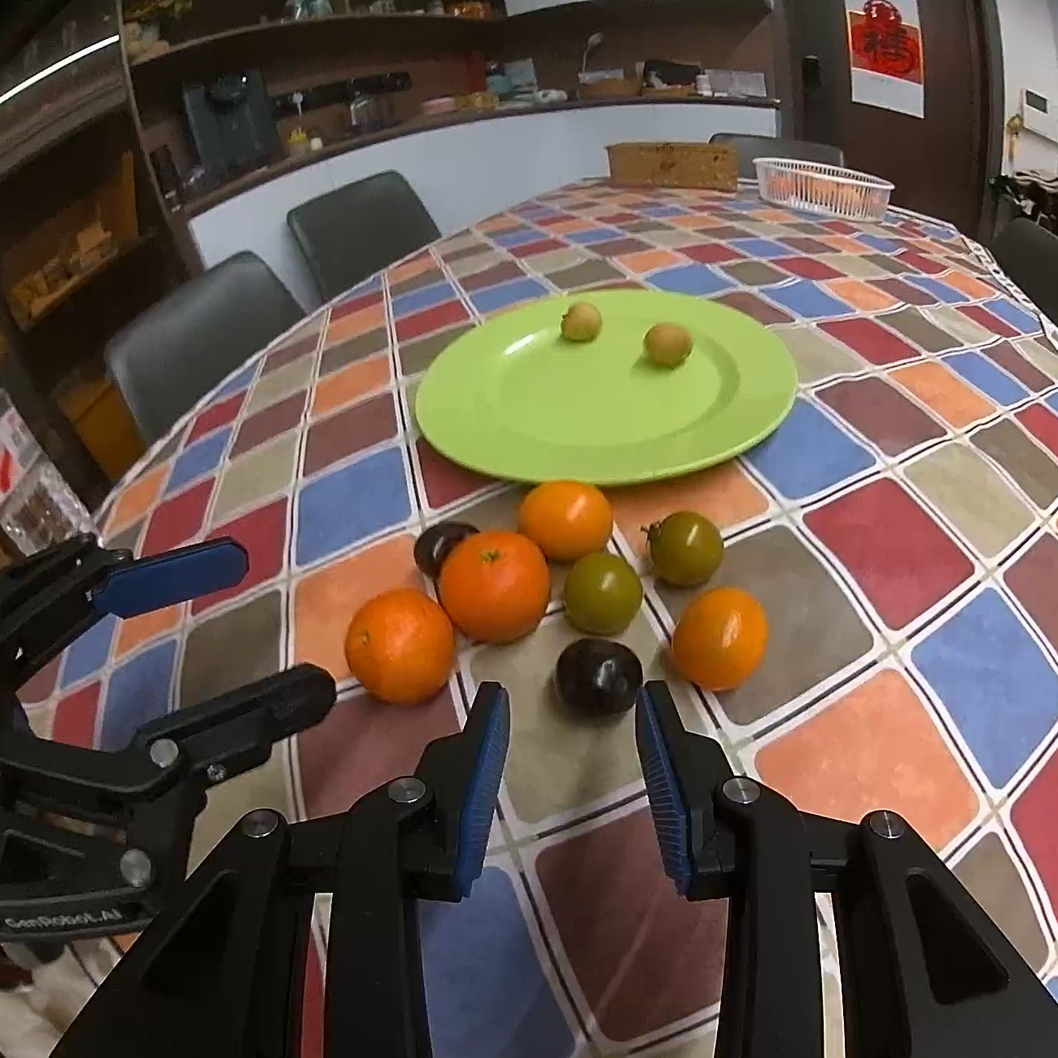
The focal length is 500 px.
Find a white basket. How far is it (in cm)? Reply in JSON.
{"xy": [789, 181], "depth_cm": 62.0}
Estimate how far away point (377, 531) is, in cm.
23.6
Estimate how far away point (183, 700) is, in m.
0.184
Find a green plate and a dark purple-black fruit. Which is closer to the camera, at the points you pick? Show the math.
Green plate: at (517, 402), depth ~ 28.2 cm
Dark purple-black fruit: at (598, 674), depth ~ 15.2 cm
Compare the depths: 15.2 < 28.2
Closer to the camera: dark purple-black fruit
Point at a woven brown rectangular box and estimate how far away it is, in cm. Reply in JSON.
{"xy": [635, 163], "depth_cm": 76.0}
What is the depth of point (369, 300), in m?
0.499
